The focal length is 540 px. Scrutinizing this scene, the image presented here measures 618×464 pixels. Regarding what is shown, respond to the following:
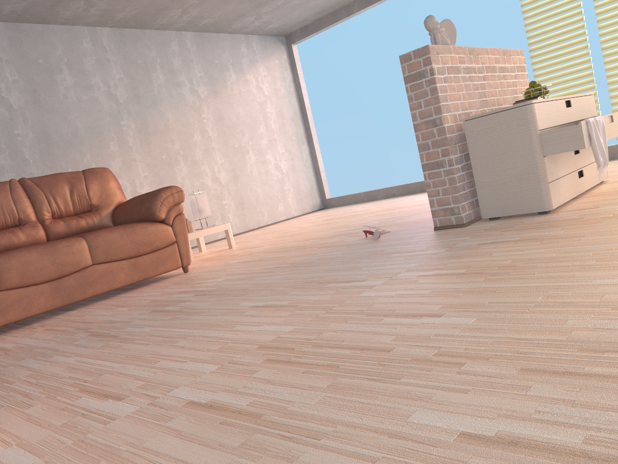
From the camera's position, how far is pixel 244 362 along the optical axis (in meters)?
1.56

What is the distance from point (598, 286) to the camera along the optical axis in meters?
1.50

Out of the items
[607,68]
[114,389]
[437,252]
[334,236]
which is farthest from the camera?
[607,68]

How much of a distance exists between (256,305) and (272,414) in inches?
45.2

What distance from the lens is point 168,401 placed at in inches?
54.3

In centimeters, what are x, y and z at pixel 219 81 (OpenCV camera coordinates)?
(-110, -185, 656)

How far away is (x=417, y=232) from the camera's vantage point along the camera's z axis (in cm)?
333

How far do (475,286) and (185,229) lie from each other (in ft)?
8.69

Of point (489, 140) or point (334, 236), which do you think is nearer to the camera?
point (489, 140)

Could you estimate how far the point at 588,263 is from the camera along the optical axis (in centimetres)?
176

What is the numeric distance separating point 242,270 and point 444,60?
1.77 metres

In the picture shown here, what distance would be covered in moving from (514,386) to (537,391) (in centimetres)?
5

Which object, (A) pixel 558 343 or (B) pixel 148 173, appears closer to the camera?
(A) pixel 558 343

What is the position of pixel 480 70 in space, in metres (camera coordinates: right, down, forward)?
(1.10, -1.04, 3.45)

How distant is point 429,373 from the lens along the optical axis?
1.18 metres

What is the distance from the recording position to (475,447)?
33.7 inches

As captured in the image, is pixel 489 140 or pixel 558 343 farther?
pixel 489 140

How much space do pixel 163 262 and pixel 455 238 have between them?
2084 millimetres

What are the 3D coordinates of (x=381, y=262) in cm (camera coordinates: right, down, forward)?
(35, 15, 261)

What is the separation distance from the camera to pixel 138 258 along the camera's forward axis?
370 centimetres

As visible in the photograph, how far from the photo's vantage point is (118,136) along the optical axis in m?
5.55

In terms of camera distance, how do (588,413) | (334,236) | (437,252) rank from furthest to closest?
(334,236) → (437,252) → (588,413)

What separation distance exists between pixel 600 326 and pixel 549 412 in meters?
0.41
